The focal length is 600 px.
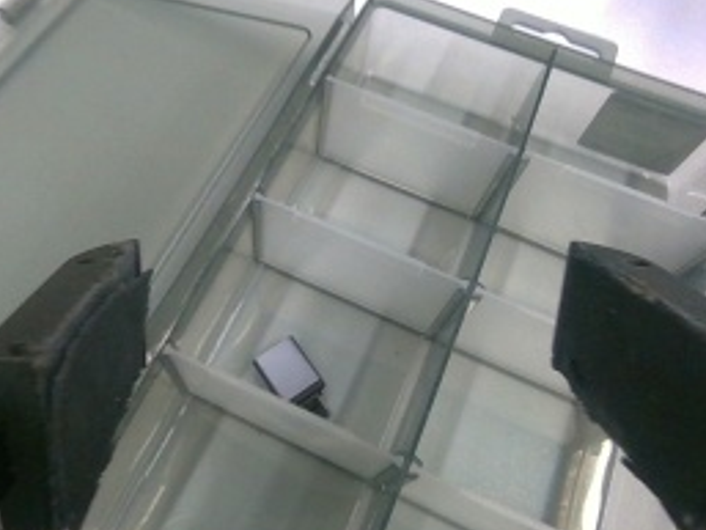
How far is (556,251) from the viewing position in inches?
8.45

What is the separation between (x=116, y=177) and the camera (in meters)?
0.208

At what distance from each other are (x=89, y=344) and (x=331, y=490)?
117 millimetres

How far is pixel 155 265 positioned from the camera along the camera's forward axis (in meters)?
0.196

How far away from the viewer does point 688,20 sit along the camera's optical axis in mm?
276

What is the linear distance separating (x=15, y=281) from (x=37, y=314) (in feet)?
0.452

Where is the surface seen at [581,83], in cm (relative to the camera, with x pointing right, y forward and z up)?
(7.7, 20.7, 6.2)

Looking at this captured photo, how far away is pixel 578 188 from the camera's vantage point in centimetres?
18.3

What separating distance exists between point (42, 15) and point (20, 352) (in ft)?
0.746

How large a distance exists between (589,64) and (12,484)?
0.673ft

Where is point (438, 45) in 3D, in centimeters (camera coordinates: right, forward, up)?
(3.0, 21.2, 7.8)

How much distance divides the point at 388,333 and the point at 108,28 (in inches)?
6.70

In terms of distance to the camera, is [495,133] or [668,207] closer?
[668,207]

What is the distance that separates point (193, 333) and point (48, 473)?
12.3 cm

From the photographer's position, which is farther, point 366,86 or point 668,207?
point 366,86

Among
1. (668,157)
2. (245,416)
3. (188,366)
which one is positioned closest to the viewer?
(188,366)

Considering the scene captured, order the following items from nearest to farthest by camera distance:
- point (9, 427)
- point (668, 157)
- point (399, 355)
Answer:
point (9, 427) → point (399, 355) → point (668, 157)

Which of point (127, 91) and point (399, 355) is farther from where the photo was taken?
point (127, 91)

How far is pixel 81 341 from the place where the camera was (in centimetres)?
6.9

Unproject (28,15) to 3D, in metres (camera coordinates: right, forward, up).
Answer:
(-0.136, 0.233, 0.105)

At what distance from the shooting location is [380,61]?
0.229m

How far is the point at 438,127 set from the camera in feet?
0.607

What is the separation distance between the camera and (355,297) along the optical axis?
7.55 inches
